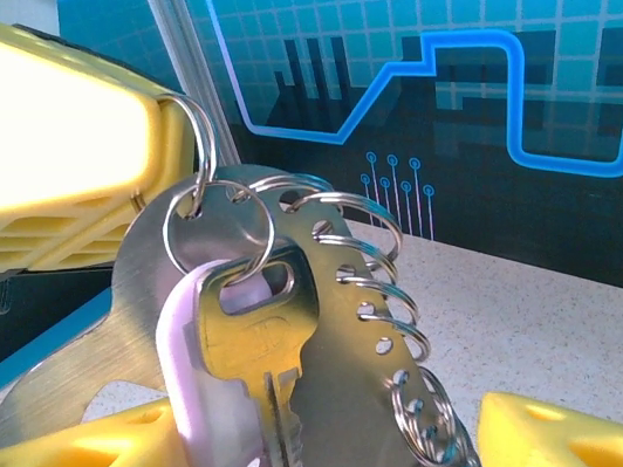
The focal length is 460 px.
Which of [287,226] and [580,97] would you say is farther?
[580,97]

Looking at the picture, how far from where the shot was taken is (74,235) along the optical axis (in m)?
0.10

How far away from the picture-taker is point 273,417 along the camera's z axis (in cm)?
8.3

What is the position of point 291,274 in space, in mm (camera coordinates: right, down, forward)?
(-4, 7, 84)

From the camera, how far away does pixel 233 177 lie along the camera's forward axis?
0.08m

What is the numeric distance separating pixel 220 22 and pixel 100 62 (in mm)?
694

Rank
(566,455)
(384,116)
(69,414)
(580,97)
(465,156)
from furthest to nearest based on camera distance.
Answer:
(384,116)
(465,156)
(580,97)
(69,414)
(566,455)

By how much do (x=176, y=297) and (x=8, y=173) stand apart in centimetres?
3.6

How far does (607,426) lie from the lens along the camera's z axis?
0.229ft

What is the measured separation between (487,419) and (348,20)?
0.58 metres

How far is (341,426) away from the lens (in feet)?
0.32

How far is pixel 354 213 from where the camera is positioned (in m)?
0.77

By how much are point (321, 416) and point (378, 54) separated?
55.6 centimetres

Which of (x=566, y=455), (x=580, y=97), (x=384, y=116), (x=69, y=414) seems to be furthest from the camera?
(x=384, y=116)

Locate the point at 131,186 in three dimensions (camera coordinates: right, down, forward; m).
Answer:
(-0.031, -0.008, 0.081)

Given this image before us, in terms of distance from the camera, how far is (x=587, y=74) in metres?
0.43

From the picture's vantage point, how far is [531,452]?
0.217 feet

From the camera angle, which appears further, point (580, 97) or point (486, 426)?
point (580, 97)

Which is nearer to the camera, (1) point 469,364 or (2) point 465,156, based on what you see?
(1) point 469,364

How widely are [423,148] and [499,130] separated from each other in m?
0.11

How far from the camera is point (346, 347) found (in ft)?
0.32

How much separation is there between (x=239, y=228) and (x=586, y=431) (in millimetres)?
66

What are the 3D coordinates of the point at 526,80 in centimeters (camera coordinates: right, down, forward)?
(22.7, -16.2, 47.5)
